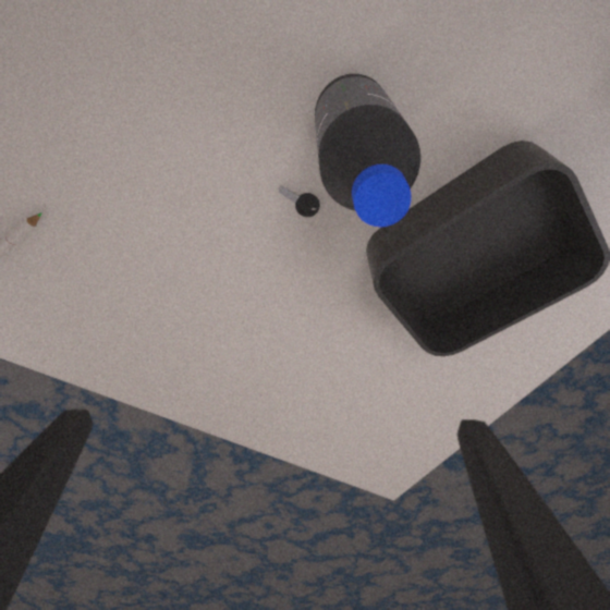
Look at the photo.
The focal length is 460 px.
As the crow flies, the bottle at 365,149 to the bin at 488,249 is 26 cm.
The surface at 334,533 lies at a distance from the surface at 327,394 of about 181 cm.
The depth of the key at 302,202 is 43 cm.
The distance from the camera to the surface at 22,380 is 155 cm.
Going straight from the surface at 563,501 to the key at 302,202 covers 214 cm.
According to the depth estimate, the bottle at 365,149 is 26 cm from the camera.
